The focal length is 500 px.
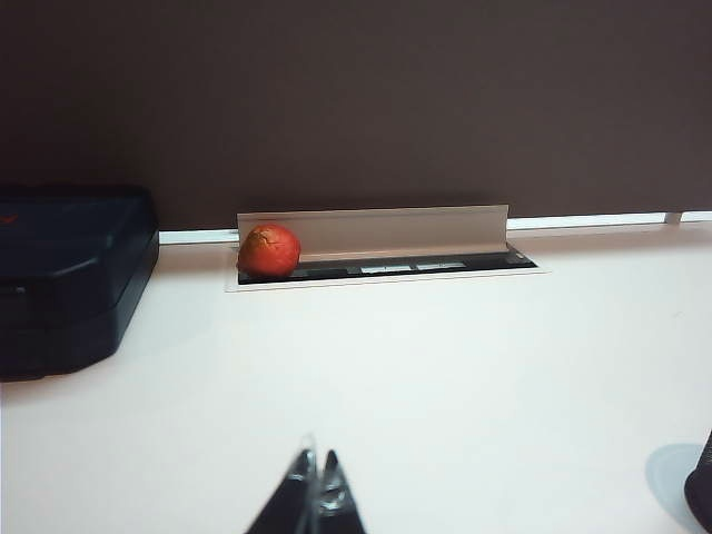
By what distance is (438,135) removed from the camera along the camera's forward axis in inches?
26.43

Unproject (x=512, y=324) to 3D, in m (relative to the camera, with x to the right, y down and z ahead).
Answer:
(0.147, 0.056, 0.507)

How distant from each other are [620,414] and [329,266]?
35.9cm

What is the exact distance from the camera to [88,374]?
411 millimetres

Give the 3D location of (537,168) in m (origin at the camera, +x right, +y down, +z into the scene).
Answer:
(0.246, -0.143, 0.724)

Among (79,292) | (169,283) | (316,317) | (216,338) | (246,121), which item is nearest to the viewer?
(79,292)

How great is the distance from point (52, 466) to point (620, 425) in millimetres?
390

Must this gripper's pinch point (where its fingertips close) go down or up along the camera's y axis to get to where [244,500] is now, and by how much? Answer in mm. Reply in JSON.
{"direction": "down", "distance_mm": 101}

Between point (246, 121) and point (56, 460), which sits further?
point (246, 121)

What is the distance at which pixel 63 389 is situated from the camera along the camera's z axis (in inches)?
15.45

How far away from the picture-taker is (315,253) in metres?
0.664

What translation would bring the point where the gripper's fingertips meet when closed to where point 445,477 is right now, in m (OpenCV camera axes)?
(0.060, 0.096, 0.228)

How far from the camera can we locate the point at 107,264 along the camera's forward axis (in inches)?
16.59

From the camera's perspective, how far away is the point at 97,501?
11.78 inches

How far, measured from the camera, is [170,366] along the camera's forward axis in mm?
425

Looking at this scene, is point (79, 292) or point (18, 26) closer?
point (79, 292)

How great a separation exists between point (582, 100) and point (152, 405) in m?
0.643

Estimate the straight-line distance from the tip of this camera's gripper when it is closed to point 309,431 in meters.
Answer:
0.276

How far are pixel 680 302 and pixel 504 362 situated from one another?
263mm

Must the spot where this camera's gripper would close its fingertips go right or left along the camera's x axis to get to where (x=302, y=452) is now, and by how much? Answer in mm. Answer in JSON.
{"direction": "left", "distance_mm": 33}

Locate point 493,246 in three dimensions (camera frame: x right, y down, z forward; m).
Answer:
(0.179, -0.031, 0.708)

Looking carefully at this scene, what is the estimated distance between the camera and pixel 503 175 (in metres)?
0.717

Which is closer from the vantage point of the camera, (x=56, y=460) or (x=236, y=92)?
(x=56, y=460)

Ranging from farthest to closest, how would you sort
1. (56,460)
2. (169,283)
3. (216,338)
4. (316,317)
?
(169,283) → (316,317) → (216,338) → (56,460)

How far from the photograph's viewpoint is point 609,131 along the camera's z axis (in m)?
0.721

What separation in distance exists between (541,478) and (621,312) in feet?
0.924

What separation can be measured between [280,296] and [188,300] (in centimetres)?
9.6
